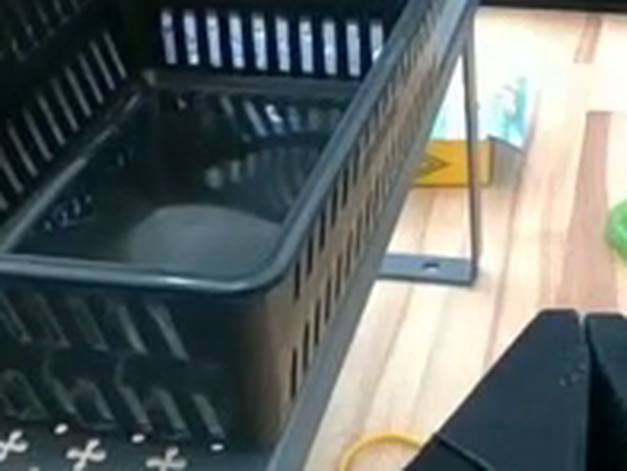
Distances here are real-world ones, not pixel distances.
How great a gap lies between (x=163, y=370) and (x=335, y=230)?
40 mm

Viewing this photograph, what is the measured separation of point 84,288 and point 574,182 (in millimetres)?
352

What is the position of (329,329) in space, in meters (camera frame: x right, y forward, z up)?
(0.004, 0.220, -0.019)

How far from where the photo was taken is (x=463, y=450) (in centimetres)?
7.4

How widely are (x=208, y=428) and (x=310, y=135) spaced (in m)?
0.116

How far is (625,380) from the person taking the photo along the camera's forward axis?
84 mm

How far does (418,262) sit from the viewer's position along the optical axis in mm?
445

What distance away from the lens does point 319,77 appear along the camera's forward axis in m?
0.302

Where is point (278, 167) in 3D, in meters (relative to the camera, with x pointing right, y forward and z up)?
(-0.008, 0.279, 0.018)

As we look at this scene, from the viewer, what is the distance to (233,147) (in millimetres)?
287

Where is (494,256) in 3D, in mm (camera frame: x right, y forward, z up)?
(80, 445, -9)

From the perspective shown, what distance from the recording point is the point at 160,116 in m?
0.305

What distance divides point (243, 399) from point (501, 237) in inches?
11.31

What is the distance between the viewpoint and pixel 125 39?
0.310 meters

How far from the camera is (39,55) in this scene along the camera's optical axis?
0.918ft

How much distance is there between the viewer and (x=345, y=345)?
230 millimetres
